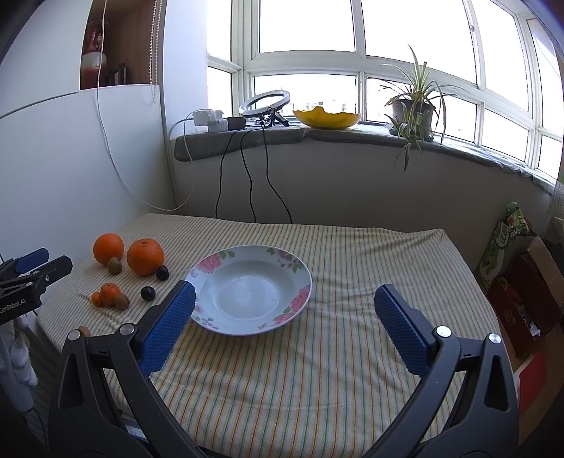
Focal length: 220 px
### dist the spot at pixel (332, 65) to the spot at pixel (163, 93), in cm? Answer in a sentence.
Taking depth into account, the spot at pixel (332, 65) and the spot at pixel (163, 93) are 95.5 centimeters apart.

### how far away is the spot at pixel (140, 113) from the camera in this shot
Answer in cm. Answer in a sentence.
From the lens, the spot at pixel (140, 113) is about 48.2 centimeters away.

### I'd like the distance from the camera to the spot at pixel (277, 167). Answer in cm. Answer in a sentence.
In camera coordinates, the spot at pixel (277, 167) has a depth of 57.6 centimeters.

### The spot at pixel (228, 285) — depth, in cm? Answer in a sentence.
The spot at pixel (228, 285) lies at roughly 31.2 centimeters from the camera.

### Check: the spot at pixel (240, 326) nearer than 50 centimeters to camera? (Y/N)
Y.

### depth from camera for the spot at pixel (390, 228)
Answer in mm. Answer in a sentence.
The spot at pixel (390, 228) sits 595 millimeters from the camera.

